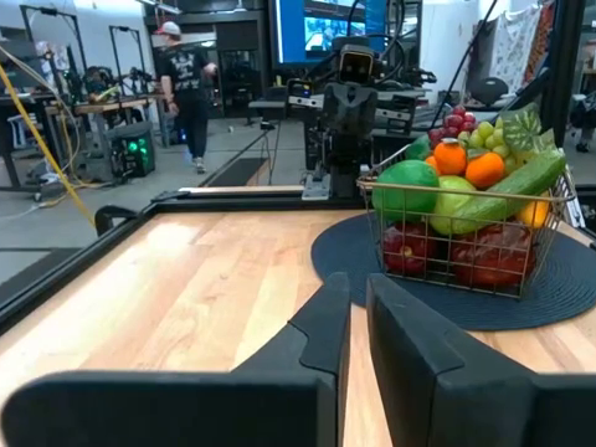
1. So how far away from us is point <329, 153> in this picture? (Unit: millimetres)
733 mm.
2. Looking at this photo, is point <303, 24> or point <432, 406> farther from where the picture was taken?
Point <303, 24>.
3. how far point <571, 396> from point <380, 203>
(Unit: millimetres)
424 mm.
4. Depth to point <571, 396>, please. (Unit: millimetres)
33 mm.
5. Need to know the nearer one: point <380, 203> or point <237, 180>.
Point <380, 203>.
